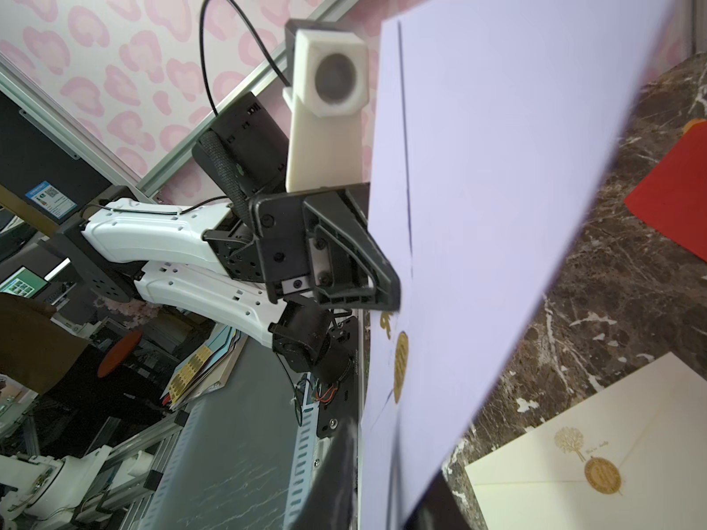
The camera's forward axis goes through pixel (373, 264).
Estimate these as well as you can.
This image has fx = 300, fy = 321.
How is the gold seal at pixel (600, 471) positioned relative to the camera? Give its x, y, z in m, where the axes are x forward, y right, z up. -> (0.252, 0.193, -0.164)
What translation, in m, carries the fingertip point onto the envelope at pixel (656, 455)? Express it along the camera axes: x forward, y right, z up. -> (0.145, 0.228, -0.093)
